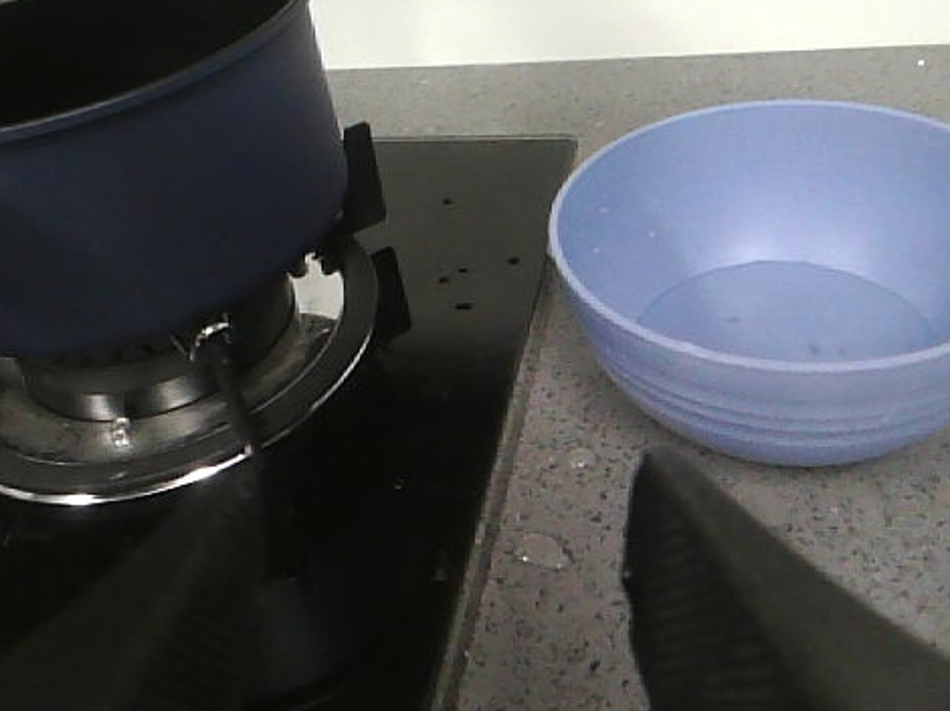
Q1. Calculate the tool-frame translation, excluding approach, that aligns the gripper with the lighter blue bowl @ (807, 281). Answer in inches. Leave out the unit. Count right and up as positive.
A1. [5.4, -2.7]

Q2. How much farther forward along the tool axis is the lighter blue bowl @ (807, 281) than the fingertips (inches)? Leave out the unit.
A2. 9.7

